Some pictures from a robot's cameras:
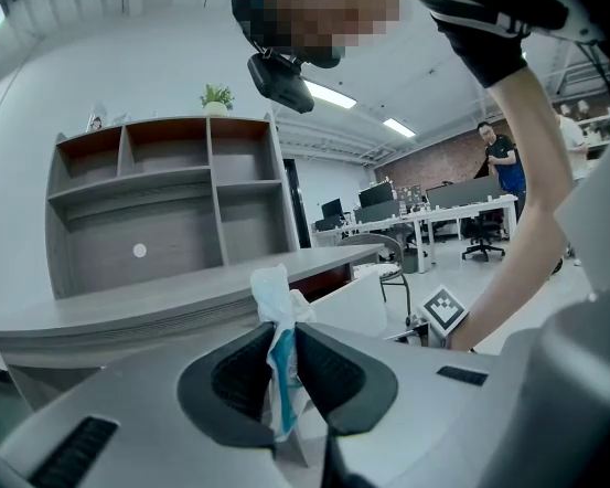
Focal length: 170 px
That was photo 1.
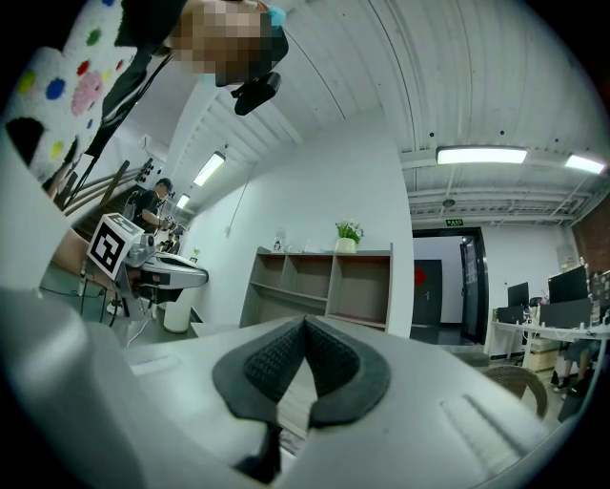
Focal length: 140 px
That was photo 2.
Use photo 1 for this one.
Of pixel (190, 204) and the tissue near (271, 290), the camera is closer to the tissue near (271, 290).
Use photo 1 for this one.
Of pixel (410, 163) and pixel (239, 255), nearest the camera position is pixel (239, 255).
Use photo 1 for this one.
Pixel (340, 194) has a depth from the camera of 4.16 m.
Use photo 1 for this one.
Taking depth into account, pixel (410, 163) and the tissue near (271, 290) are 5.66 m apart.
